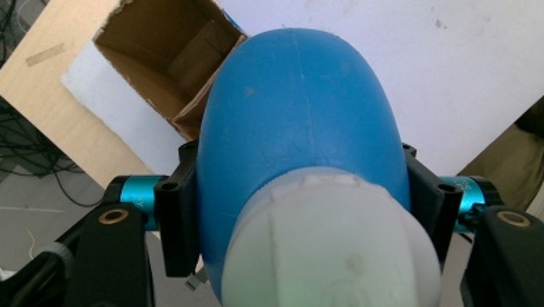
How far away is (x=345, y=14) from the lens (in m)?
0.392

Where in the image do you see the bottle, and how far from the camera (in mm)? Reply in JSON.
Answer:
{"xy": [299, 126], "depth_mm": 81}

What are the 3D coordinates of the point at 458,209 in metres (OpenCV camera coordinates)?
(0.051, 0.015, 0.082)

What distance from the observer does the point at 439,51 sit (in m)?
0.392

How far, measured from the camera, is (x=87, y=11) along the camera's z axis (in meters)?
0.417

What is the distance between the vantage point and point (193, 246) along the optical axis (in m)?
0.090

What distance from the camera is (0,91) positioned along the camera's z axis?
1.467 feet

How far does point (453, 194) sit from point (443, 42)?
0.388 metres

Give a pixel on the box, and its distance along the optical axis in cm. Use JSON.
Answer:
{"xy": [161, 50], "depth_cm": 35.6}

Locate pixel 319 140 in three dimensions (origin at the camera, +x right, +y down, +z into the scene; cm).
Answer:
(1.2, -0.3, 8.0)

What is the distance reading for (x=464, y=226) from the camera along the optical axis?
0.282 ft

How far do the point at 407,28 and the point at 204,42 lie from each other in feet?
0.873

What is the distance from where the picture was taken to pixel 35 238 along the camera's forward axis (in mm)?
1211

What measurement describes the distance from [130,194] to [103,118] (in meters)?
0.409

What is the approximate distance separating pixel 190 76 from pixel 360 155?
364 mm

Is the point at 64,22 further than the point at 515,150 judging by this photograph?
No

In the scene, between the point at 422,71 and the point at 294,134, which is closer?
the point at 294,134

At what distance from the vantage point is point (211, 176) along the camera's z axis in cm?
8.6

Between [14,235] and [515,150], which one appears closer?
[515,150]
